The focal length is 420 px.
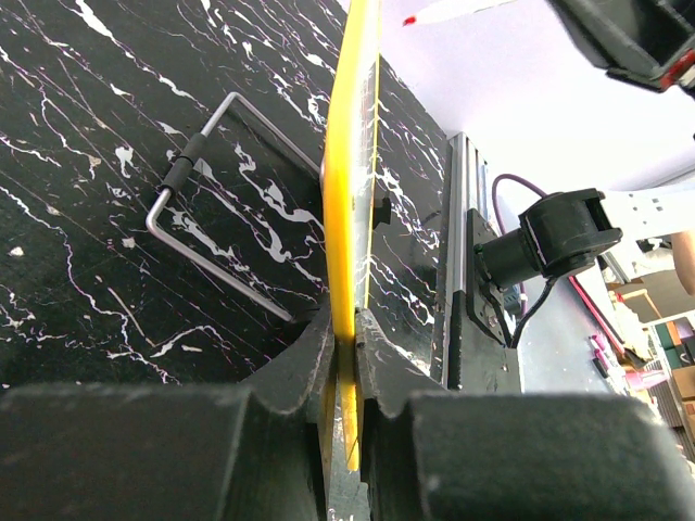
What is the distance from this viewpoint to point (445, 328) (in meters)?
0.431

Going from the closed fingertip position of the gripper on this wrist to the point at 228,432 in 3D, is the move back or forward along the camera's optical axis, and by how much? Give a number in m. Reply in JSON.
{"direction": "back", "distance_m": 0.114}

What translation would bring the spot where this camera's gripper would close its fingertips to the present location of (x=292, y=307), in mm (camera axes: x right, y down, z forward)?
(-36, 10, 138)

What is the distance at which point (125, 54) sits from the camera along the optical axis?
0.269 metres

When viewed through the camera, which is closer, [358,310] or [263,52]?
[358,310]

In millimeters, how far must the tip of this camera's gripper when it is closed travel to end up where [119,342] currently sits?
117

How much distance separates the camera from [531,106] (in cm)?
69.2

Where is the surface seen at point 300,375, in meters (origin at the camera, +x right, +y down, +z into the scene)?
(-0.010, 0.023, 0.089)

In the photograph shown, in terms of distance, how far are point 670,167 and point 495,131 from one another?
325 mm

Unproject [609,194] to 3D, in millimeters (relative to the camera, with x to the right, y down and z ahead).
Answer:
(285, -76, 459)

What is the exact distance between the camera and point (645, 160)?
743 millimetres

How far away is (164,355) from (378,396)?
0.167 meters

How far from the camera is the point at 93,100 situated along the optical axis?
0.239 m

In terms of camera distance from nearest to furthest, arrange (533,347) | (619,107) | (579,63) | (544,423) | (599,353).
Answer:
(544,423), (533,347), (579,63), (619,107), (599,353)

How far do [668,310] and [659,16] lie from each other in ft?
14.129

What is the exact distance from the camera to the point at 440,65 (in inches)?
26.13

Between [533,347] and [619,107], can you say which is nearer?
[533,347]

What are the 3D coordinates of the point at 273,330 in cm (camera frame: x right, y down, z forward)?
(-4.8, 4.1, 26.6)

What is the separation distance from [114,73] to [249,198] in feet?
0.360

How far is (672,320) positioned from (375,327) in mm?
4465

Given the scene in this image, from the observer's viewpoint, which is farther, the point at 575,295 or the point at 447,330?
the point at 575,295

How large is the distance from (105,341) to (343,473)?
159mm

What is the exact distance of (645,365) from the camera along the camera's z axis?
97.5 cm

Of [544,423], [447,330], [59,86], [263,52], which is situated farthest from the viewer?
[447,330]

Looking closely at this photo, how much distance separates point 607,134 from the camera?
2.341 feet

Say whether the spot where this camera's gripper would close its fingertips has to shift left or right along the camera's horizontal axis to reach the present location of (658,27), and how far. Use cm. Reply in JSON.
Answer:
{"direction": "right", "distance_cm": 16.7}

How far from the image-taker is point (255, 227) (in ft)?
0.954
